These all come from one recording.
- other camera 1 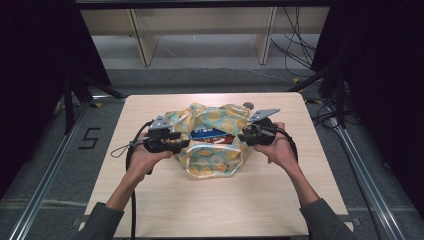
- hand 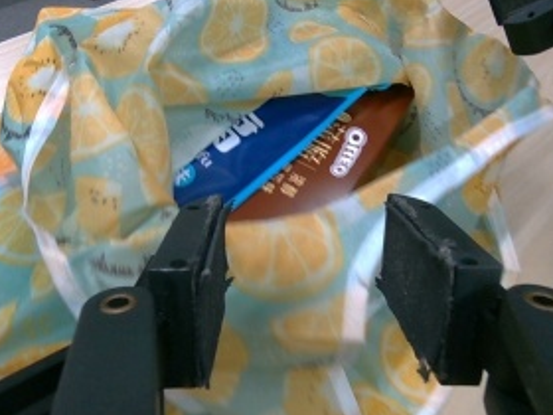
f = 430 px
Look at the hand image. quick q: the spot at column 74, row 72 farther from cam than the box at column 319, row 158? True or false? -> False
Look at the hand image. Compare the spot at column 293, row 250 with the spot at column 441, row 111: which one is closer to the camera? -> Between the spot at column 293, row 250 and the spot at column 441, row 111, the one that comes first in depth is the spot at column 293, row 250.
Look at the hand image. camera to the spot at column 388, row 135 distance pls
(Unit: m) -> The spot at column 388, row 135 has a depth from the camera of 0.257 m.
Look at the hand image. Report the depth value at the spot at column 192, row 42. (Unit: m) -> The range from the camera to the spot at column 192, row 42 is 0.226 m.
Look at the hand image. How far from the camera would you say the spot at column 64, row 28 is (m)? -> The estimated depth of the spot at column 64, row 28 from the camera is 0.214 m.
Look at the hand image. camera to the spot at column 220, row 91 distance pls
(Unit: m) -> Looking through the camera, the spot at column 220, row 91 is about 0.234 m away.
